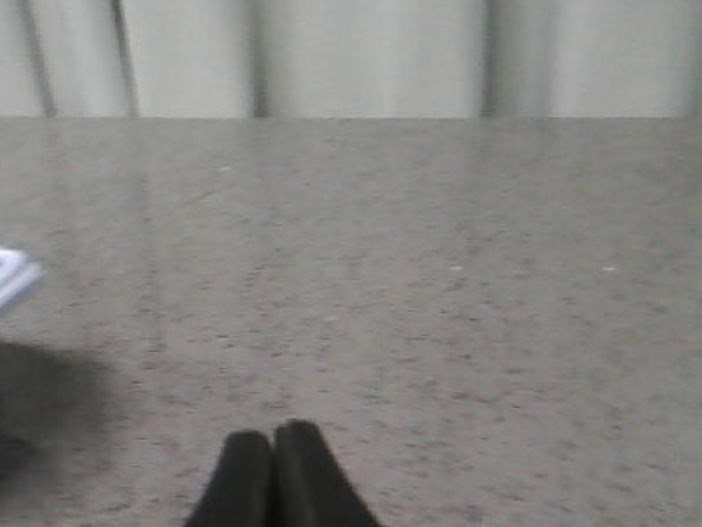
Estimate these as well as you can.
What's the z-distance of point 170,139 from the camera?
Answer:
~60.7 cm
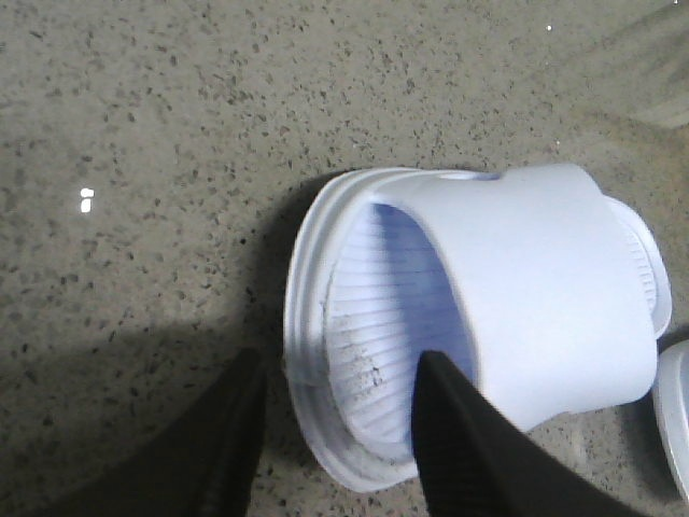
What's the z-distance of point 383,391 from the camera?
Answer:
~14.8 cm
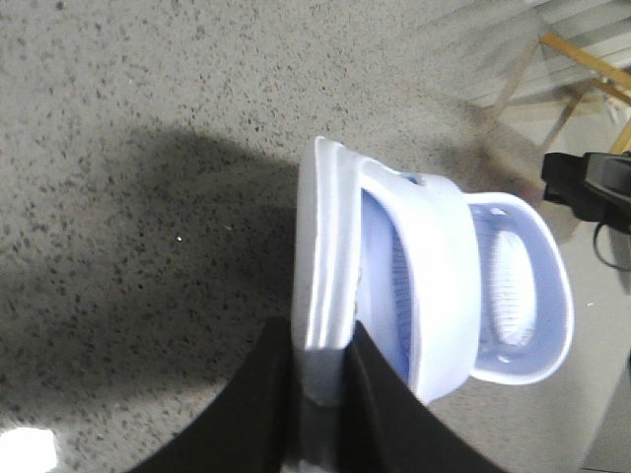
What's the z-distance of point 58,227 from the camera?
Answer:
~16.4 cm
